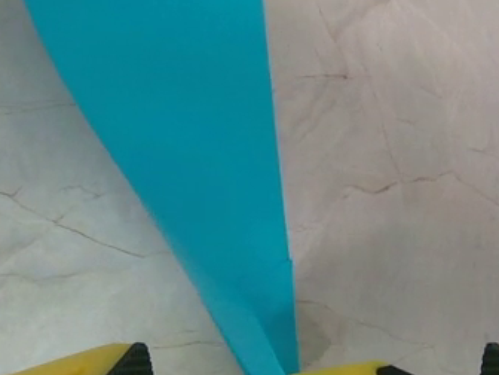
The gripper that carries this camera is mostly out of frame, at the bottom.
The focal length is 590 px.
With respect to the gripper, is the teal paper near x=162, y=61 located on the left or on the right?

Should be left.

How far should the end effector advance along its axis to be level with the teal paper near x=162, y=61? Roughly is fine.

0.11 m more.

